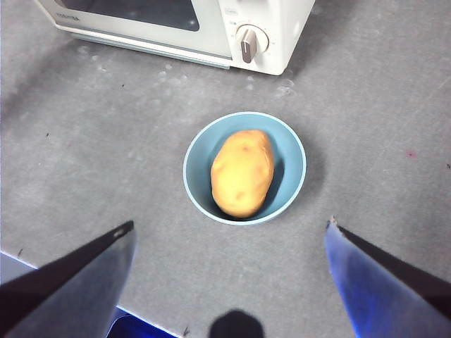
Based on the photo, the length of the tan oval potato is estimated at 0.091 m.
